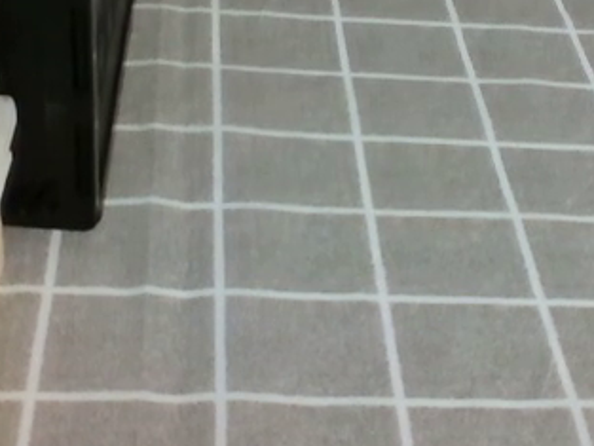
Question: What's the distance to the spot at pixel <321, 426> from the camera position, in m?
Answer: Around 0.301m.

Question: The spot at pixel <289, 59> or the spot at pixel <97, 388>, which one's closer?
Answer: The spot at pixel <97, 388>.

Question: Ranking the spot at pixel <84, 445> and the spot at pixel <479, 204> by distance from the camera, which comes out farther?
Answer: The spot at pixel <479, 204>.

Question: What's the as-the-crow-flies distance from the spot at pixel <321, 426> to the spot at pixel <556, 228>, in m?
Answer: Around 0.116m.

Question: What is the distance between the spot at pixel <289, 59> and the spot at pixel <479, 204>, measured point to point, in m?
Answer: Around 0.097m.

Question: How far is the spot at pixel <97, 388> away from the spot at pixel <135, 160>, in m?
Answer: Around 0.095m.

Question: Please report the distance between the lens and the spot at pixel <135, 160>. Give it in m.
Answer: Around 0.373m.

